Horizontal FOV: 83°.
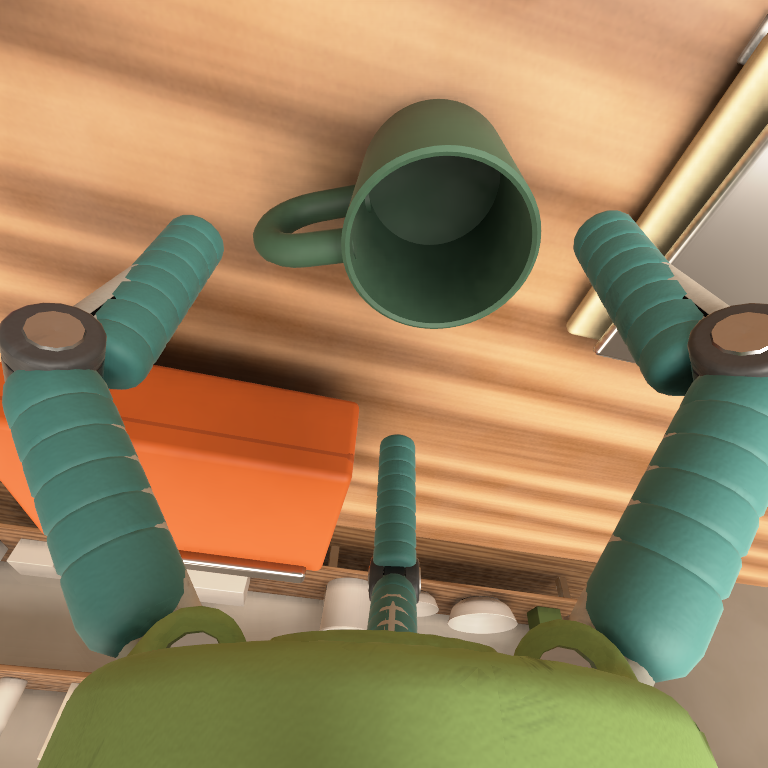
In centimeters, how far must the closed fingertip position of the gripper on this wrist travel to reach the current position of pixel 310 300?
10.1

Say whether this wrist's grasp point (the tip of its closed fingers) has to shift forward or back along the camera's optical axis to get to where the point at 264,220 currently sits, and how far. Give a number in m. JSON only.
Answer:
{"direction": "forward", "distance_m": 0.023}

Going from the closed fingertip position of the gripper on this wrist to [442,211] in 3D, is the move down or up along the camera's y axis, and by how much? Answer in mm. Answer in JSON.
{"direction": "up", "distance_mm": 53}

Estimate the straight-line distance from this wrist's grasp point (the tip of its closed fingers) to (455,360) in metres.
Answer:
0.120

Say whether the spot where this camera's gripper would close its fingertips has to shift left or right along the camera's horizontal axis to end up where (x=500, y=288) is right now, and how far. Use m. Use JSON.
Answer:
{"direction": "right", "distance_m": 0.036}

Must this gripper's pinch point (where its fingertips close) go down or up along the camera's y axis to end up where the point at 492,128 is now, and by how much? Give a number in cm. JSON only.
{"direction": "up", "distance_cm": 6.8}

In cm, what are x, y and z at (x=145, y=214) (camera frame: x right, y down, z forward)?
(-10.4, -7.4, 18.8)

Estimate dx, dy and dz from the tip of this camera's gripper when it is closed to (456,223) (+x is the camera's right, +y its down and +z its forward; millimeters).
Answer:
(26, -49, 50)

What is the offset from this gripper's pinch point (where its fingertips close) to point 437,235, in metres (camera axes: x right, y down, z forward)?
(0.019, -0.046, 0.054)

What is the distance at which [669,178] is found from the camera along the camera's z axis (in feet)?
0.527

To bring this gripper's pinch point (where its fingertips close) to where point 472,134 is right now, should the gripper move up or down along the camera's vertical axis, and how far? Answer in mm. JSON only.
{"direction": "up", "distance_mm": 53}

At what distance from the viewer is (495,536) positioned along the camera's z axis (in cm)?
40.1

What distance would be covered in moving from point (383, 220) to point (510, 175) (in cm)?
7.4

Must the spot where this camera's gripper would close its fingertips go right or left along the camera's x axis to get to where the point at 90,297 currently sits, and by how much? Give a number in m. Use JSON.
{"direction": "left", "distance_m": 0.058}

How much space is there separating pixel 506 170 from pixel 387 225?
75 millimetres

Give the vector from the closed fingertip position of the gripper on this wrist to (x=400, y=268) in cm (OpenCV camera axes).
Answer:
(0.3, -2.8, 4.1)

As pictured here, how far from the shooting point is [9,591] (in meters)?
2.005

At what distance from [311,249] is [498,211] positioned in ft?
0.248

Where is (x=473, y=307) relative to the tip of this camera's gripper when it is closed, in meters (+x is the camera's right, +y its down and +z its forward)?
(0.028, -0.010, 0.022)

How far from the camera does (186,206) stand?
0.185 metres
